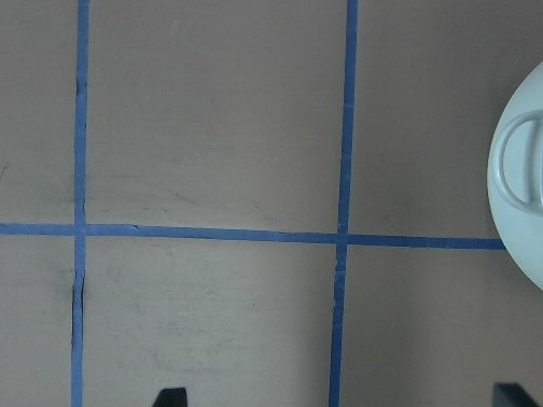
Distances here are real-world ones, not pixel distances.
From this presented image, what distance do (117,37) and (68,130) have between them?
0.095 meters

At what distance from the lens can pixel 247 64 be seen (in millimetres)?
453

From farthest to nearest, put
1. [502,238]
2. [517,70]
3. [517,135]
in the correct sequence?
[517,70], [502,238], [517,135]

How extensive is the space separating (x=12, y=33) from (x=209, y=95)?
183mm

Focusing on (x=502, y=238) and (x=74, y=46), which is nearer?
(x=502, y=238)

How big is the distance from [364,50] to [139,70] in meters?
0.203

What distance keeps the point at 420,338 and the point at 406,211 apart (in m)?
0.120

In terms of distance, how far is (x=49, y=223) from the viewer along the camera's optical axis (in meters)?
0.465

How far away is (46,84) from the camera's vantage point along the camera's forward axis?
461 millimetres

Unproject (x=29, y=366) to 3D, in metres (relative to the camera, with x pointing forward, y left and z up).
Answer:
(0.471, 0.224, -0.152)

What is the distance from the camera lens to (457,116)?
1.469ft

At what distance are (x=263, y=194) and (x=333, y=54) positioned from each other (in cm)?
14.1

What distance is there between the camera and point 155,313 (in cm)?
46.5

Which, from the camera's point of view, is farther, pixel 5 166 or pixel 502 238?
pixel 5 166

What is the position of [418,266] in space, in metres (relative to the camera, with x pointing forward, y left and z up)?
(0.454, -0.136, -0.058)

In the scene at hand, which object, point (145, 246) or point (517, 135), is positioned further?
point (145, 246)

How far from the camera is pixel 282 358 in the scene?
1.516 feet

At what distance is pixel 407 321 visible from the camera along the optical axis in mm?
456

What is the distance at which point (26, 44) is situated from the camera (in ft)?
1.508

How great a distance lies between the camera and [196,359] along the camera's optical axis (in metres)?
0.465

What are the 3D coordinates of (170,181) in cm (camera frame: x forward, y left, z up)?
(46.0, 9.1, 2.0)

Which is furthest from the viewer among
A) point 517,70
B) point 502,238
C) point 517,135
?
point 517,70

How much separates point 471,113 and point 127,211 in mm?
326
